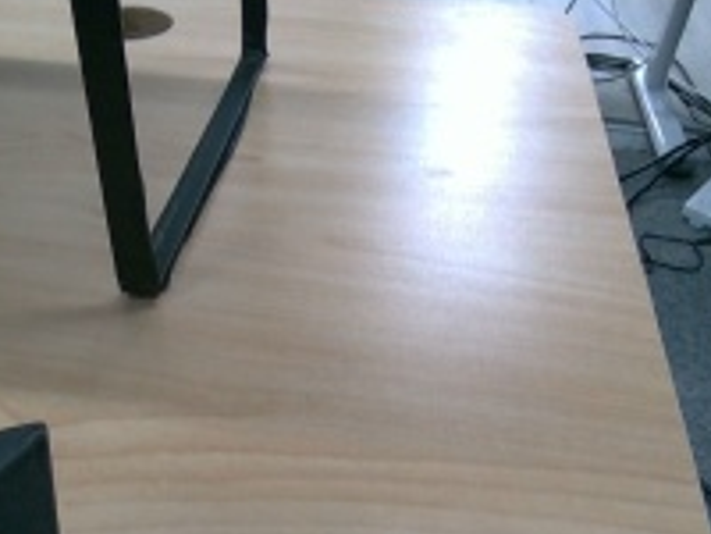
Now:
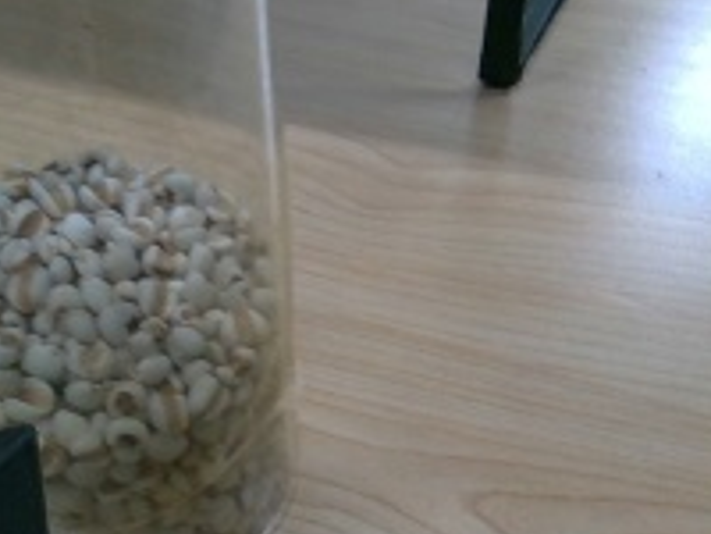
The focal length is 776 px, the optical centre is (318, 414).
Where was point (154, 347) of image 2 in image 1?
out of view
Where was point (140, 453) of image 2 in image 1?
out of view
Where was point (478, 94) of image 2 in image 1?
[122, 309]
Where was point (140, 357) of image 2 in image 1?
out of view
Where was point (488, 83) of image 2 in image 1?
[130, 292]
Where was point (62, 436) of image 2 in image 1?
out of view
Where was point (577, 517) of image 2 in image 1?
out of view
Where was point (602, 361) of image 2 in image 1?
out of view
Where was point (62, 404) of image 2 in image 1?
out of view
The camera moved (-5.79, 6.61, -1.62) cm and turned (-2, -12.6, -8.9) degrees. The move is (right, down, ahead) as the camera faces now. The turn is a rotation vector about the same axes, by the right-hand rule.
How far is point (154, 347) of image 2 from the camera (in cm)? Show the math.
Match in image 1: out of view, so can't triangulate
Estimated depth ≈ 12.0 cm
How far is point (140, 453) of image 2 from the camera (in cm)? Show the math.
Match in image 1: out of view, so can't triangulate
Estimated depth ≈ 11.6 cm
